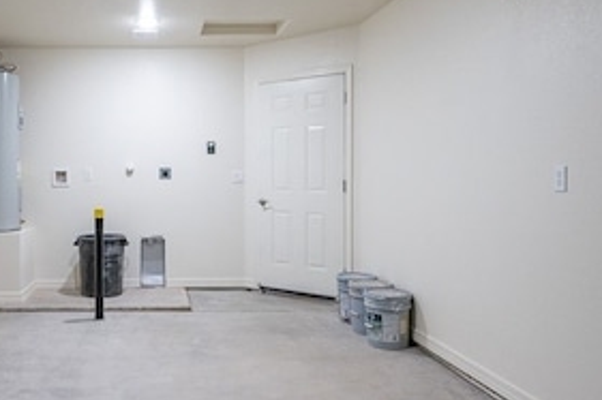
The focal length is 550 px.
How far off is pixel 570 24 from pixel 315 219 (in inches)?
114

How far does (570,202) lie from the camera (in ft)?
8.98

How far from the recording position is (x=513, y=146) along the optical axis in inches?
122

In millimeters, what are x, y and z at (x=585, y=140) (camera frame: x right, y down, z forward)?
(1132, -256, 2643)

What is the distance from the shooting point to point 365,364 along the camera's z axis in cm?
364

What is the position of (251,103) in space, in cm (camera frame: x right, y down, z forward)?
(-55, -99, 563)

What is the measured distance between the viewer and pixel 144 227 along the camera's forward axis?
548cm

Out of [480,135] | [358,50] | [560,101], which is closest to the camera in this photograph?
[560,101]

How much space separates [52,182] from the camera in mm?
5203

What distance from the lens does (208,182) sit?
18.5 feet

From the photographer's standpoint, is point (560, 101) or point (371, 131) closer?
point (560, 101)

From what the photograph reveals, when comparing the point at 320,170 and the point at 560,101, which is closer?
the point at 560,101

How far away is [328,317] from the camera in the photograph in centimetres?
474

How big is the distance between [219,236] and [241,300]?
2.63 ft

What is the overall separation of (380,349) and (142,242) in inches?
104

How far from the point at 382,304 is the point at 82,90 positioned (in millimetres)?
3510

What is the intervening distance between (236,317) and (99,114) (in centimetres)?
249

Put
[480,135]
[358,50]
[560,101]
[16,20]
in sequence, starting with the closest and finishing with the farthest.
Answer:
[560,101], [480,135], [16,20], [358,50]

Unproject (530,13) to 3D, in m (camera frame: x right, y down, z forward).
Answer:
(1.04, -0.90, 2.97)

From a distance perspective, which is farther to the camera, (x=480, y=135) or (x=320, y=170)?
(x=320, y=170)

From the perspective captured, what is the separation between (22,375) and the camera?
2.96 meters

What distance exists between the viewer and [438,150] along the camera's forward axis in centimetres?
385

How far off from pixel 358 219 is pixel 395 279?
788mm
